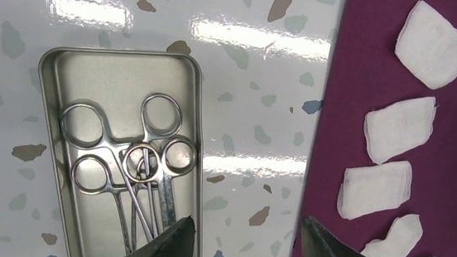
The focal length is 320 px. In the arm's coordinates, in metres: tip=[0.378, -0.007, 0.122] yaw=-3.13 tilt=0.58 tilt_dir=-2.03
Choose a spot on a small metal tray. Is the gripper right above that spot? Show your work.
Small metal tray: pixel (114, 78)
Going straight down, the gripper lands at: (212, 154)
Error right in the image ≈ -0.061 m
Error up in the image ≈ 0.058 m
Image right, in the arm's axes = (cos(yaw), sin(yaw)) = (cos(-3.13), sin(-3.13)) = (-1.000, -0.012)
Image up, in the arm's axes = (-sin(yaw), cos(yaw)) = (0.012, -1.000)
Move = error right · image right + error up · image up = -0.061 · (-1.000, -0.012) + 0.058 · (0.012, -1.000) = (0.062, -0.057) m
Goal = tip + move = (0.378, -0.007) + (0.062, -0.057) = (0.440, -0.064) m
Distance to move = √(0.062² + (-0.057)²) = 0.084 m
Lined up (within 0.02 m)? 0.084 ≥ 0.02, so no
